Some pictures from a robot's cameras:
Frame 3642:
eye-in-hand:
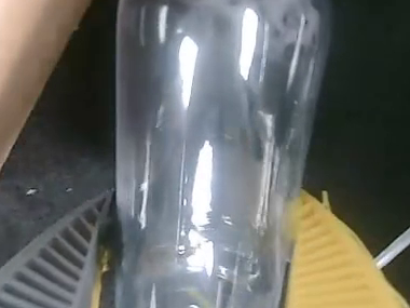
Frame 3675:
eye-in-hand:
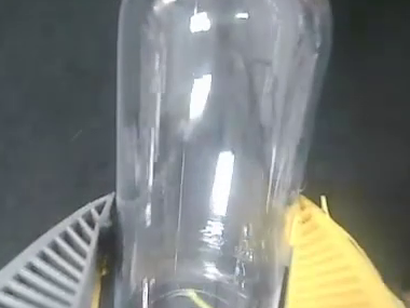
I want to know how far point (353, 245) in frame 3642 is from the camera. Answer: approx. 110 mm
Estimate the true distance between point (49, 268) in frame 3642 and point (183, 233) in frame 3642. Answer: approx. 28 mm
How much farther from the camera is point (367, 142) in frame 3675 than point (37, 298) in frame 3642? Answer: 110 mm
